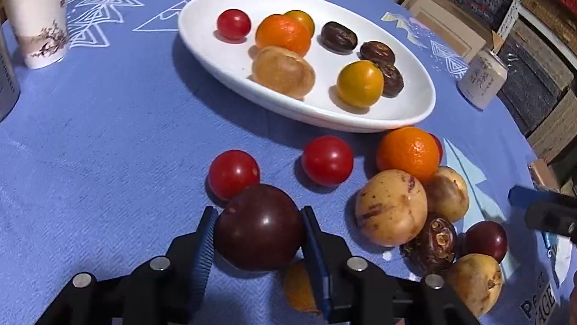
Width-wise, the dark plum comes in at 3.5 cm.
